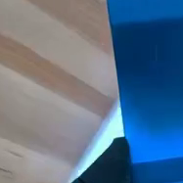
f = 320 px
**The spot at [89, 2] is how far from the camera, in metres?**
Around 0.232 metres.

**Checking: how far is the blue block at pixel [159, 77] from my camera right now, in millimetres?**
106 millimetres.

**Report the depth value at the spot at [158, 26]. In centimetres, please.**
Roughly 10.2 centimetres.

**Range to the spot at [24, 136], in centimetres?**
It's roughly 23.6 centimetres from the lens.

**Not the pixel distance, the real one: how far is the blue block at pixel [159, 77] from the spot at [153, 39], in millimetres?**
roughly 13 millimetres

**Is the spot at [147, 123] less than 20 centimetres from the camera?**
Yep.

